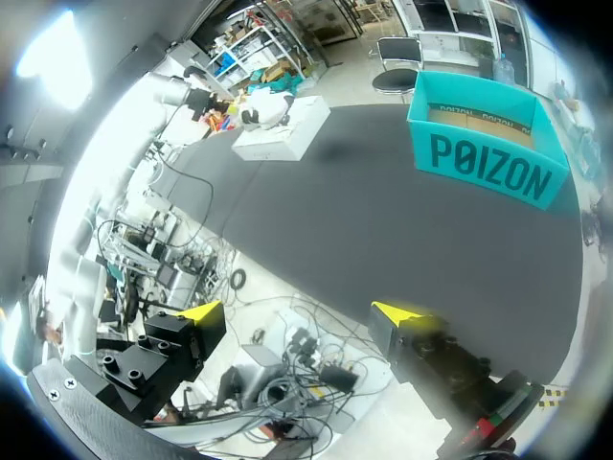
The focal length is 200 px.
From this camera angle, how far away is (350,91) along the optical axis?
2.149m

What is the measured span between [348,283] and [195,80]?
5427mm

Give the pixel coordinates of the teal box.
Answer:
(488,148)

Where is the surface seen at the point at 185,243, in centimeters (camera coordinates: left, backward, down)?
(159.2, -249.6, 16.2)

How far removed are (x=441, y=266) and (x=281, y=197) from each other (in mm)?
516

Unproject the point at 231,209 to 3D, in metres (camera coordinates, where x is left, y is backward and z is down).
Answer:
(0.285, -0.805, -0.095)

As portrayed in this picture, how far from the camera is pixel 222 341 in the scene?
5.018 feet

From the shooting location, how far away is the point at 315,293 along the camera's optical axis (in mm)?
462

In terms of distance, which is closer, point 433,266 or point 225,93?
point 433,266

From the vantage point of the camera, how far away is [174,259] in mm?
2184

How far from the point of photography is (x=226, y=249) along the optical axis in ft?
6.444

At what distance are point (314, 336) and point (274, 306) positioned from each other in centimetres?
45.2

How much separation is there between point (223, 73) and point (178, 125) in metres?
1.649

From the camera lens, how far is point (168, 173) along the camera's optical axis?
78.57 inches

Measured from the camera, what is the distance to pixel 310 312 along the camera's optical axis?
115.9 centimetres

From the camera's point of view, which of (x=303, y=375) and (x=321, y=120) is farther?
(x=303, y=375)

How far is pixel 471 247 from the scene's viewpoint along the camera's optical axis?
307 millimetres

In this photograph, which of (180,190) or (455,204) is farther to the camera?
(180,190)
